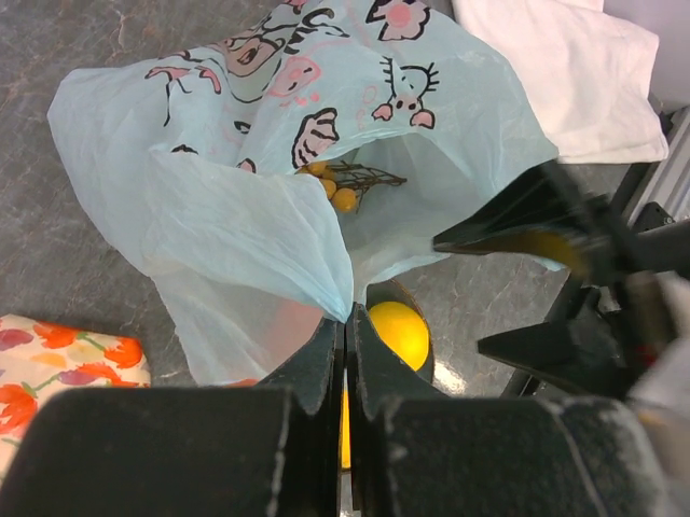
<question>Guess how far the surface at (307,276) is from the lens. Measure in metres. Format: JSON</question>
<answer>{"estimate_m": 0.148}</answer>
<question>how far the surface at (663,173) from the surface at (570,251)
Measure in metres. Format: JSON</question>
<answer>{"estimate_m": 0.594}</answer>
<question>What is the depth value of the surface at (663,173)? Measure in metres. Format: JSON</question>
<answer>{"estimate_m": 0.633}</answer>
<question>Tell me how far into the scene the surface at (122,39) sits, measured from the camera. Measure in metres. Format: JSON</question>
<answer>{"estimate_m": 0.434}</answer>
<question>The surface at (554,287) further away than the surface at (570,251)? Format: JSON</question>
<answer>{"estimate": true}</answer>
<question>what depth is the surface at (118,313) at
Measure in metres. Format: JSON</question>
<answer>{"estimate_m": 0.398}</answer>
<question>I want to know how far the surface at (537,236) is from the camera. Measure in metres. Format: JSON</question>
<answer>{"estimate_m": 0.206}</answer>
<question>how far away is the surface at (122,39) from the surface at (554,287)
Measure in metres. Format: JSON</question>
<answer>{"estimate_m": 0.580}</answer>
